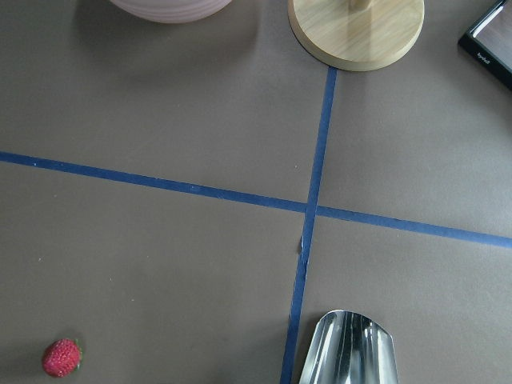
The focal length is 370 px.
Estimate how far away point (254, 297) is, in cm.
36.2
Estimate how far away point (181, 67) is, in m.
0.40
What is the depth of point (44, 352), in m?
0.35
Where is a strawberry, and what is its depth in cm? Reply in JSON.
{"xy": [62, 355], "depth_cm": 32.8}
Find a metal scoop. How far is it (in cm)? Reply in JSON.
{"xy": [350, 351], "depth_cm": 34.1}
